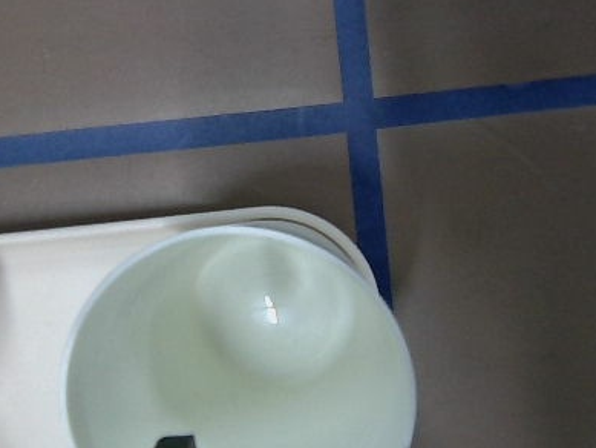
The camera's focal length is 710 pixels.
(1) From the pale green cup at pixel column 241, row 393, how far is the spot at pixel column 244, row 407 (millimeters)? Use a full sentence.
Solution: The distance from the pale green cup at pixel column 241, row 393 to the spot at pixel column 244, row 407 is 7 mm.
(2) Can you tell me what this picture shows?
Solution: A pale, round, open-topped container is seen from above over the corner of a cream tray, on a brownish-grey surface marked with crossing blue strips.
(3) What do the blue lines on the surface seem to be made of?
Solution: They look like strips of adhesive tape.
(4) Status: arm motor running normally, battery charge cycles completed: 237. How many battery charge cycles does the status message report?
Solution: It reports 237 charge cycles.
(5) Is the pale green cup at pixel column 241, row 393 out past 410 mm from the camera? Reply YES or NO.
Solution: NO
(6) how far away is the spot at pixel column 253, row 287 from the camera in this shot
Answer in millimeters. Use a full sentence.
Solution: The depth of the spot at pixel column 253, row 287 is 238 mm.
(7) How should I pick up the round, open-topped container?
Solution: Gently, by its rim.
